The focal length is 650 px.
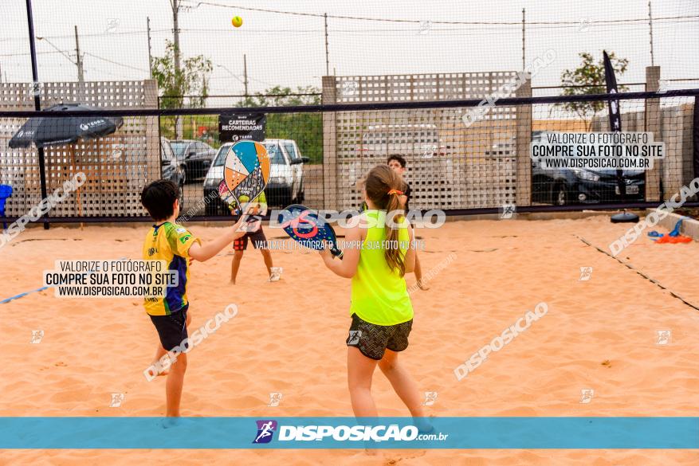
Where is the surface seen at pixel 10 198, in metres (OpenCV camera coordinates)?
(-6.53, -0.66, 12.57)

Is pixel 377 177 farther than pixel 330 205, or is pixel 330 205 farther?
pixel 330 205

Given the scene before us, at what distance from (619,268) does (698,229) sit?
2433mm

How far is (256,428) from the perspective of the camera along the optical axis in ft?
12.2

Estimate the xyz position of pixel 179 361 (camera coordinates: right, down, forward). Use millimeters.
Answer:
(-930, 703, 3575)

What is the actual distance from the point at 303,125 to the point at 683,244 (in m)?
10.4

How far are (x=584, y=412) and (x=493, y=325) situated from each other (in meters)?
2.01

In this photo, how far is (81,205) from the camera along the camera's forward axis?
12378mm

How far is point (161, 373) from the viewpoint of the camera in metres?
4.65

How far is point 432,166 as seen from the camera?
12.5 meters

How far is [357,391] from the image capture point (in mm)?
3156

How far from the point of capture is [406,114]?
12406 millimetres

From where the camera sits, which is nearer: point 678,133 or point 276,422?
point 276,422

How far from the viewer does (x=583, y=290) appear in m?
6.90

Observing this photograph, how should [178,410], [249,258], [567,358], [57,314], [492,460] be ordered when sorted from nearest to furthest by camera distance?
1. [492,460]
2. [178,410]
3. [567,358]
4. [57,314]
5. [249,258]

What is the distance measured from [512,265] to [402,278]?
537 cm

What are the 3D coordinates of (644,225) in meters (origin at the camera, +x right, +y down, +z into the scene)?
(4.94, -0.12, 10.92)

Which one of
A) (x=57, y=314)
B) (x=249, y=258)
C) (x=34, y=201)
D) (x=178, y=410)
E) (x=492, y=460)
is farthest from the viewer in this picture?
(x=34, y=201)

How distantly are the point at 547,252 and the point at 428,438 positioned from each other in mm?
6201

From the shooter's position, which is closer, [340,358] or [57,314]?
[340,358]

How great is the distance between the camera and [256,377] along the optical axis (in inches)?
179

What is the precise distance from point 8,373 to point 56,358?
390 mm

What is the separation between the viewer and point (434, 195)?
1259cm
